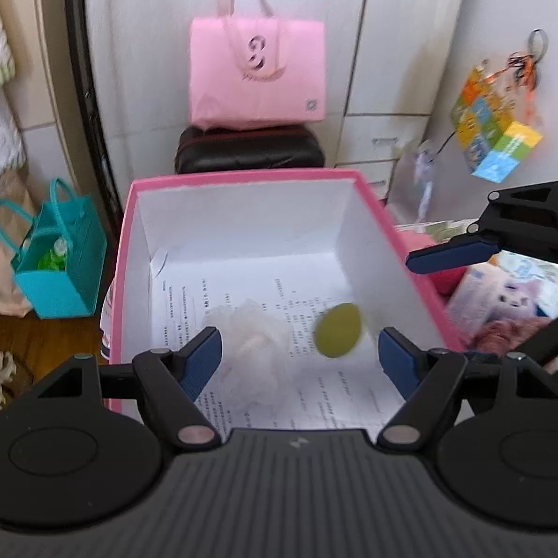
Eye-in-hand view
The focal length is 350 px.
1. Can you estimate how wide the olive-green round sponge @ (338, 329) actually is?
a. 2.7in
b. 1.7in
b
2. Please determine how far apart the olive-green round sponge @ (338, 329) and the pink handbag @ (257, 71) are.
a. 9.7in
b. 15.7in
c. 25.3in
c
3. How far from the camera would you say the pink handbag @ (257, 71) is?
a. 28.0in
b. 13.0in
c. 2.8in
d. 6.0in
a
